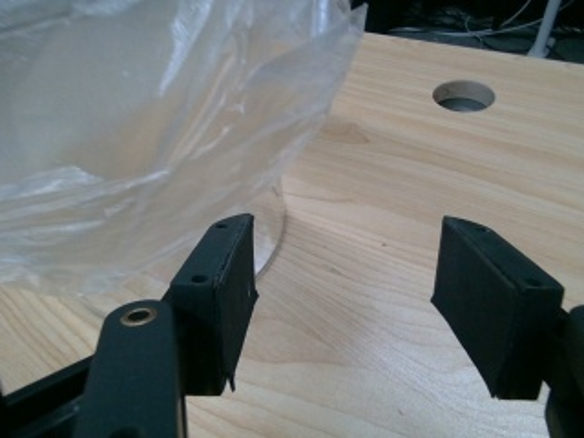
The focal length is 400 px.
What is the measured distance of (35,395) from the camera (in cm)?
6.2

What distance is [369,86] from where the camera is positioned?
35.7 cm

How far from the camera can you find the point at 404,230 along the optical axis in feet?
0.79

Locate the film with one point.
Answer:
(125, 137)

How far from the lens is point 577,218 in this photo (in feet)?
0.75

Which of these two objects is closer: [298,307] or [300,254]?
[298,307]

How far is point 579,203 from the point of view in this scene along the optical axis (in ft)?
0.77

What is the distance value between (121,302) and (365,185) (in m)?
0.17

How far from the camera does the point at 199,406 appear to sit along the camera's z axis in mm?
189

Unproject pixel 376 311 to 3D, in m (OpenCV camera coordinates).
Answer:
(0.045, 0.049, 0.208)

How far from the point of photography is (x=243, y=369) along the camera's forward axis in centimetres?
19.8

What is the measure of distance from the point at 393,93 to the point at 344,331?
22.7 centimetres

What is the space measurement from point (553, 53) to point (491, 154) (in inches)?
64.66

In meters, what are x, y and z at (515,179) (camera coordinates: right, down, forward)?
(0.149, -0.026, 0.255)

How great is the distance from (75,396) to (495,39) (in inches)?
78.47

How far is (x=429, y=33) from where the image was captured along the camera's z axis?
5.799 ft

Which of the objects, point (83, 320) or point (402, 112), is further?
point (402, 112)
